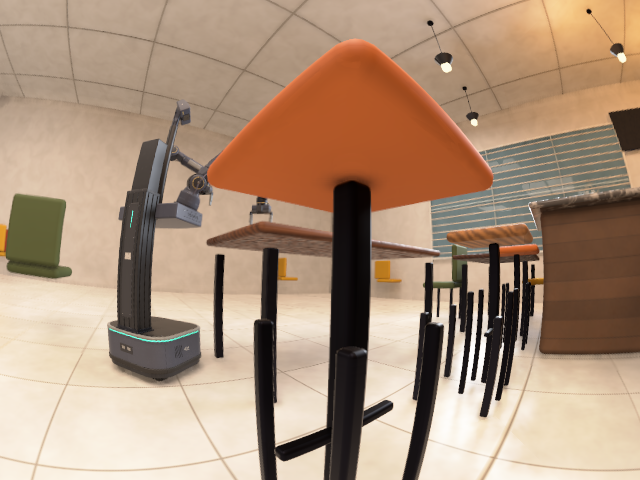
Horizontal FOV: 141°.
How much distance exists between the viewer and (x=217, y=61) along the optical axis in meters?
3.65

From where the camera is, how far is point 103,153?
4280mm

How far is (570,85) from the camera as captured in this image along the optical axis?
2803 mm

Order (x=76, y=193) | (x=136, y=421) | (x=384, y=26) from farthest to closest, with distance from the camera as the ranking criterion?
(x=76, y=193)
(x=384, y=26)
(x=136, y=421)

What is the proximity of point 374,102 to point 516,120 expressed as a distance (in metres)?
6.25

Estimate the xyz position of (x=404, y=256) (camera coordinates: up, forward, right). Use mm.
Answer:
(-133, 2027, 683)

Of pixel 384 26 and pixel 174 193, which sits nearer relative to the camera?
pixel 384 26

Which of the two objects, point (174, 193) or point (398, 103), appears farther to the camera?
point (174, 193)

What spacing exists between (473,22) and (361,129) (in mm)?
4437

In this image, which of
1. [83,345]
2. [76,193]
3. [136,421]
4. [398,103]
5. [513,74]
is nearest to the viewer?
[398,103]

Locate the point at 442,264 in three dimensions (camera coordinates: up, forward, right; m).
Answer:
(-0.552, 5.410, 2.761)

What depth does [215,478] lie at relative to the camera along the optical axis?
0.46 meters

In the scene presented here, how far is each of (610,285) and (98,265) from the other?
740.8cm

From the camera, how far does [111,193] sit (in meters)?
4.44

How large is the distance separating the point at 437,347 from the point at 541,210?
178.1cm

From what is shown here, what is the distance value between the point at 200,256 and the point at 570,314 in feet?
21.32

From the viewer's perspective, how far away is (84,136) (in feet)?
12.87

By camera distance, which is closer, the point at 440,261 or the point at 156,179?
the point at 156,179

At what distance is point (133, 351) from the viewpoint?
964 millimetres

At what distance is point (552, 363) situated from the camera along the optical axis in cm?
104.2

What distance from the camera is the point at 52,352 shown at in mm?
848

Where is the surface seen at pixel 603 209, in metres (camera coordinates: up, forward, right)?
(0.202, 0.973, 1.879)

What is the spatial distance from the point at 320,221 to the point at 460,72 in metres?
5.88
